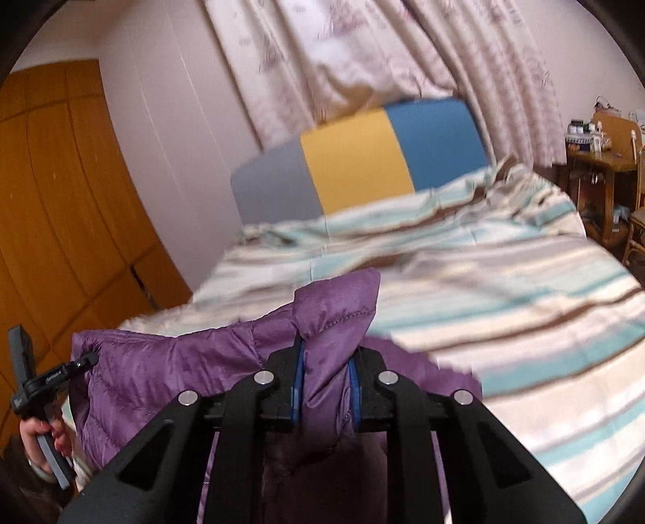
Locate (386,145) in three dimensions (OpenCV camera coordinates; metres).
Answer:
(0.262, -0.505, 0.888)

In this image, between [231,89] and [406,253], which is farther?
[231,89]

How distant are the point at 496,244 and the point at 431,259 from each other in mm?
144

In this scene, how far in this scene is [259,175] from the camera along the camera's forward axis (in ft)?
3.376

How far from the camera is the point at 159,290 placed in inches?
60.30

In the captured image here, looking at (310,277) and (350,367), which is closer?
(350,367)

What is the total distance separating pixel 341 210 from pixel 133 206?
154.1 centimetres

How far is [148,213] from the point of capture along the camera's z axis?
154.7 cm

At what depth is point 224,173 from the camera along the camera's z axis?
52.12 inches

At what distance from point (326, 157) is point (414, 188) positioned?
0.380 m

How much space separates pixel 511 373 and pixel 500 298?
12.4 cm

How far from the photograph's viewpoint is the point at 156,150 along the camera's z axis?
1.284m

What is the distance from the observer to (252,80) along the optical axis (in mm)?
942

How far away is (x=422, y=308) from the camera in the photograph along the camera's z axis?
0.354 m

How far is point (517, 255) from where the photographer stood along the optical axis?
33.8 centimetres

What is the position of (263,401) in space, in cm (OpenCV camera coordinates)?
(-1.8, 4.0, 6.7)

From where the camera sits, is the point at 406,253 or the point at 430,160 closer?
the point at 406,253
